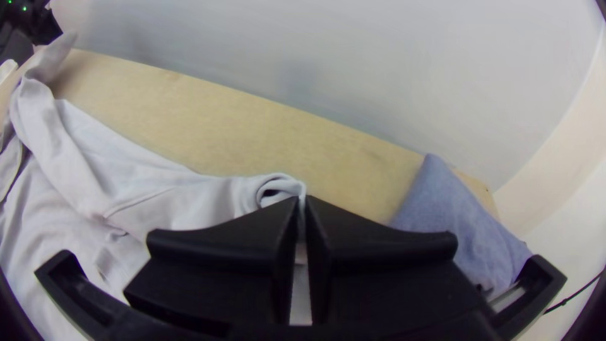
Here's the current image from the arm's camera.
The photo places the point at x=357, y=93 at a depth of 39.2 cm.
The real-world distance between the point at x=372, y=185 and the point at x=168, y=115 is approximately 24.6 cm.
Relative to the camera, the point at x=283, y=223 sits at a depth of 6.3 cm.
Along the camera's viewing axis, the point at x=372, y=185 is 23.7 cm out.
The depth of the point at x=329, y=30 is 32.0 cm.
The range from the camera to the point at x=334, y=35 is 32.4 cm.
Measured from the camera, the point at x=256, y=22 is 32.4 cm away.
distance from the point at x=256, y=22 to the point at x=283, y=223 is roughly 35.8 cm
